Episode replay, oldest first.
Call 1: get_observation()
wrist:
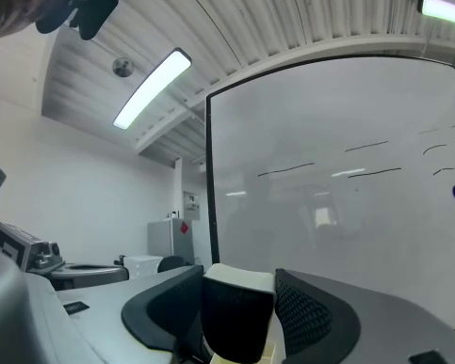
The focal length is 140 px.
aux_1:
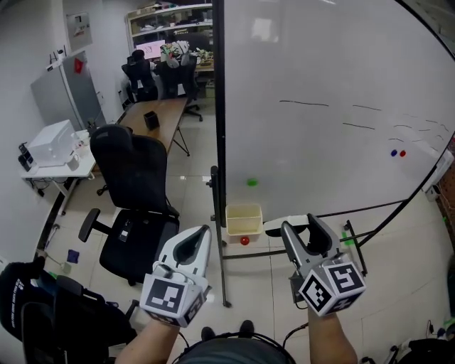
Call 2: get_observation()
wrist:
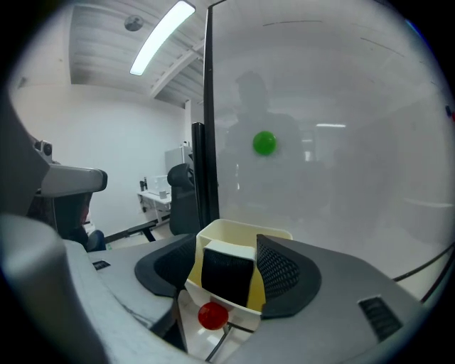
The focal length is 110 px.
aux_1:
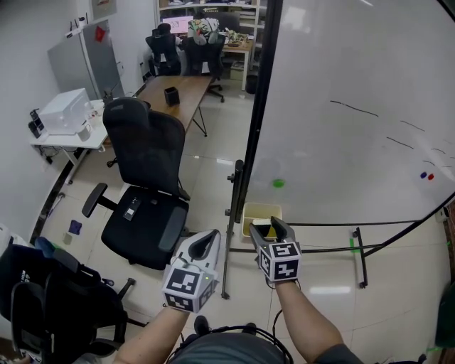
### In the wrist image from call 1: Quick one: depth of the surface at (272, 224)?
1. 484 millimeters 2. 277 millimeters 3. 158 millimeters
2

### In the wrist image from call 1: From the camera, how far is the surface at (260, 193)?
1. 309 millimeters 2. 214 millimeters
1

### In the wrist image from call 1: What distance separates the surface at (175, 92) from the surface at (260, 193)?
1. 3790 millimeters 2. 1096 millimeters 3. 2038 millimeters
3

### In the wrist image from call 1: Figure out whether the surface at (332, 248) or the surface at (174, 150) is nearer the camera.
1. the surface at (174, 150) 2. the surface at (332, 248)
2

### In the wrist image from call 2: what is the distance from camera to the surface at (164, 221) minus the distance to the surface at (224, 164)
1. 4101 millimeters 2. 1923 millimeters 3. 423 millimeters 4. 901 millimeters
2

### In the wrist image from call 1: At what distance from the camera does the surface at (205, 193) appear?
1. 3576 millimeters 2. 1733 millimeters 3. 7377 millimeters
1

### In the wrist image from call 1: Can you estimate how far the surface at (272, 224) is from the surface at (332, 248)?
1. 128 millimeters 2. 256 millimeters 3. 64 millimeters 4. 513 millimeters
1

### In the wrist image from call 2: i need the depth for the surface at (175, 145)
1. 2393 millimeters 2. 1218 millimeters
1

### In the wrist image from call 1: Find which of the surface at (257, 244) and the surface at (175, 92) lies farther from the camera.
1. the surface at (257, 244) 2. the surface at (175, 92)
2

